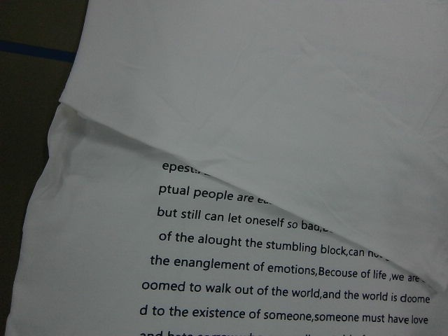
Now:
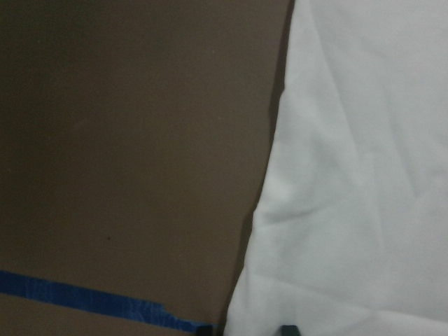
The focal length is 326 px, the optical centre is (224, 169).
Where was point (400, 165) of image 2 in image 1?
out of view
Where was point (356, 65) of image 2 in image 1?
out of view
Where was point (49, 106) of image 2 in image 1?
out of view
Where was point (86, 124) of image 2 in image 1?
out of view
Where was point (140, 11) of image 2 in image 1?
out of view
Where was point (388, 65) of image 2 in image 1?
out of view
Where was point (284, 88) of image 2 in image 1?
out of view
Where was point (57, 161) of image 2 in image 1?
out of view
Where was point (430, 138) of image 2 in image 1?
out of view
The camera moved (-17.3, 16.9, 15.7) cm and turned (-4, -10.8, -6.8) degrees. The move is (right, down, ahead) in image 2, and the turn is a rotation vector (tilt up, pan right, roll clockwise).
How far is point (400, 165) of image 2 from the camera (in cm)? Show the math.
In image 1: out of view, so can't triangulate
Depth ≈ 15.2 cm
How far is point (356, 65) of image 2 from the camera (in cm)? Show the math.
In image 1: out of view, so can't triangulate
Depth ≈ 15.2 cm
